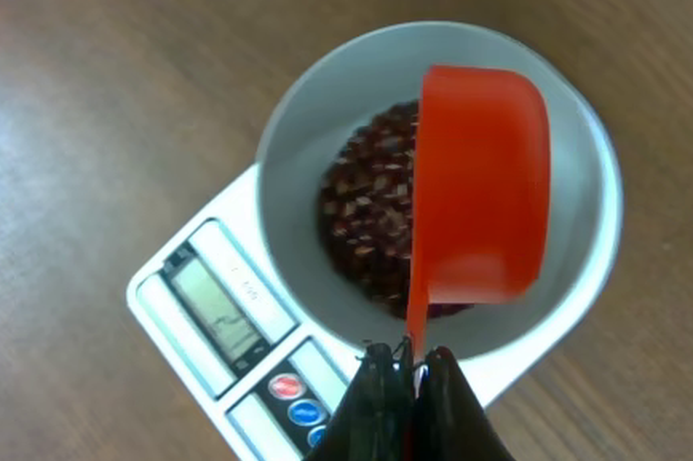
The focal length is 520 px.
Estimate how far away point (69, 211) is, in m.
0.28
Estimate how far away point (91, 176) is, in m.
0.28
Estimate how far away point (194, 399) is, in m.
0.25
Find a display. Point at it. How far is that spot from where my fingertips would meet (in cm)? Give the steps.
Where the fingertips would meet: pixel (417, 372), depth ≈ 9.5 cm
Display: pixel (225, 324), depth ≈ 24.0 cm
Forward = object depth − fingertip depth = 24.0 − 9.5 = 14.5 cm
Right of the fingertips ≈ -8.9 cm
Down from the fingertips ≈ 3.1 cm
Straight-line distance = √(forward² + right² + down²) = √(14.5² + (-8.9)² + 3.1²) = 17.3 cm
